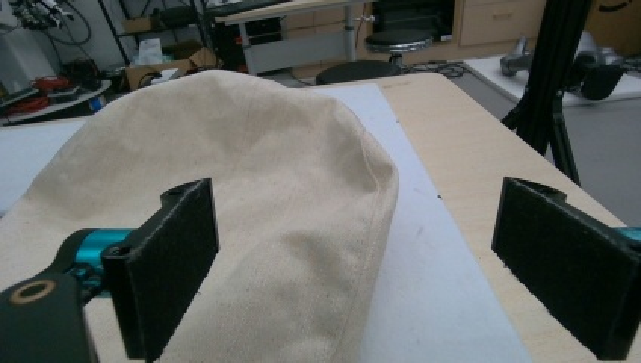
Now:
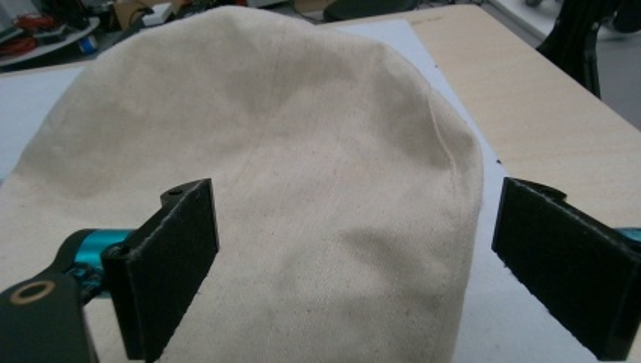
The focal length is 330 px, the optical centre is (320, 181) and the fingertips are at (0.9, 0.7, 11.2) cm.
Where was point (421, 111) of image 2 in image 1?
[356, 148]
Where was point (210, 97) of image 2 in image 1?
[194, 139]
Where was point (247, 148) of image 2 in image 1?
[221, 180]
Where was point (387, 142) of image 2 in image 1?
[333, 174]
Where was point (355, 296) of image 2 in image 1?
[287, 281]
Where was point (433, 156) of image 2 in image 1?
[365, 183]
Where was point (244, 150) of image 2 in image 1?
[218, 181]
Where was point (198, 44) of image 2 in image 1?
[187, 97]
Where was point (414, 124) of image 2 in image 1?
[352, 159]
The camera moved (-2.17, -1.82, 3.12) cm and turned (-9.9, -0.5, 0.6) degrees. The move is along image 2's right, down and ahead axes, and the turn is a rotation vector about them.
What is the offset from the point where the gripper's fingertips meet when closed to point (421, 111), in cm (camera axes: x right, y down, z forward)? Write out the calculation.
In image 1: (356, 148)
Lens distortion: small
Corrected for the turn = (356, 148) rotated by (9.9, 0.5, -0.6) degrees = (360, 88)
Parallax in x = 360 - 421 = -61 px
Pixels from centre = 360 - 320 = 40 px
Depth = (focal length * move right - pixels from centre * move ahead) / parallax = (330 * (-2.17) - 40 * 3.12) / (-61) = (-716.1 - 124.8) / (-61) = -840.9 / (-61) = 13.8 cm
Right of the camera = (x - centre x) * depth / focal length = (421 - 320) * 13.8 / 330 = 4.2 cm
Down from the camera = (y - centre y) * depth / focal length = (111 - 181) * 13.8 / 330 = -2.9 cm
Offset = (right, down, depth) - fingertips = (4.2, -2.9, 13.8) - (0.9, 0.7, 11.2) = (3.3, -3.6, 2.6) cm
Between the fingers? no
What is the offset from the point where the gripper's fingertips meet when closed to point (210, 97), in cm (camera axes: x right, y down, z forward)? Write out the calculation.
In image 1: (194, 139)
Lens distortion: small
Corrected for the turn = (194, 139) rotated by (9.9, 0.5, -0.6) degrees = (192, 81)
Parallax in x = 192 - 210 = -18 px
Pixels from centre = 192 - 320 = -128 px
Depth = (focal length * move right - pixels from centre * move ahead) / parallax = (330 * (-2.17) - (-128) * 3.12) / (-18) = (-716.1 - (-399.36)) / (-18) = -316.74 / (-18) = 17.6 cm
Right of the camera = (x - centre x) * depth / focal length = (210 - 320) * 17.6 / 330 = -5.9 cm
Down from the camera = (y - centre y) * depth / focal length = (97 - 181) * 17.6 / 330 = -4.5 cm
Offset = (right, down, depth) - fingertips = (-5.9, -4.5, 17.6) - (0.9, 0.7, 11.2) = (-6.8, -5.2, 6.4) cm
Between the fingers? no
